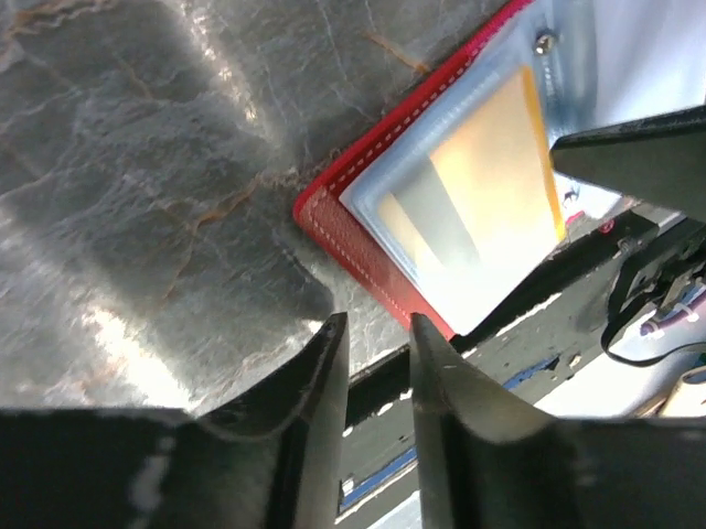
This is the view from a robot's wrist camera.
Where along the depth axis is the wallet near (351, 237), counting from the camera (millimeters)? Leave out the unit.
131
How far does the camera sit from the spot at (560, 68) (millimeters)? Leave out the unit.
134
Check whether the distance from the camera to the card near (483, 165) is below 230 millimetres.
yes
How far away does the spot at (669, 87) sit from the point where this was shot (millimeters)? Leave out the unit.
152
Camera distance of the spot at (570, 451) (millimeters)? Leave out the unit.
33
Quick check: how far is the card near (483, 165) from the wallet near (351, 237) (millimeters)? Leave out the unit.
42
